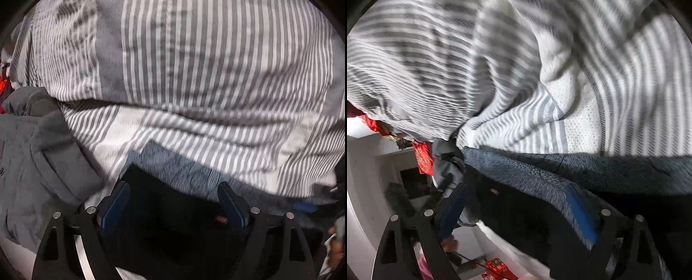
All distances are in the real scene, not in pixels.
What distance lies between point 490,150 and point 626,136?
259mm

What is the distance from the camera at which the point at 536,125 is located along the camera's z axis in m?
0.181

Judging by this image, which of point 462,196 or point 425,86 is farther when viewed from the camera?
point 425,86

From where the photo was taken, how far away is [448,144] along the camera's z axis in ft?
1.760

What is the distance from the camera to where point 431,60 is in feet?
0.399

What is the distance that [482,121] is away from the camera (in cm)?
29.3

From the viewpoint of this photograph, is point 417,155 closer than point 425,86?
No

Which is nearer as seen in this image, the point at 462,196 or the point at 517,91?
the point at 462,196

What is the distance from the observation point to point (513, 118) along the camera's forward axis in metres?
0.210

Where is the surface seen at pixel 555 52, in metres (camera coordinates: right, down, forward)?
(0.029, -0.072, 0.092)

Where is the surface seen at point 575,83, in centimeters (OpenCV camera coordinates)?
(5.4, -5.6, 11.9)

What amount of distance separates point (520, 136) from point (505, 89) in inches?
2.88

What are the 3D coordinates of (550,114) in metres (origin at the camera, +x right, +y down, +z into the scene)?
(0.037, -0.030, 0.159)

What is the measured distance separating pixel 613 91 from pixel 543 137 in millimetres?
110

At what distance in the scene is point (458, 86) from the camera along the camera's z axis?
174 mm

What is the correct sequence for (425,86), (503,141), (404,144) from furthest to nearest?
1. (404,144)
2. (503,141)
3. (425,86)

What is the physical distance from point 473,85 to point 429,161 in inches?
55.10

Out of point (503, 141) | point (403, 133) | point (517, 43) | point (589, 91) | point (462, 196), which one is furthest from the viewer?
point (403, 133)

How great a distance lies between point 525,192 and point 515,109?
0.389ft

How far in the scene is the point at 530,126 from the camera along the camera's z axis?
18.6cm

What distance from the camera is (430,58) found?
118 mm

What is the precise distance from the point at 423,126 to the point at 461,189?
46.5cm

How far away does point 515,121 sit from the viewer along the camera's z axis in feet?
0.683
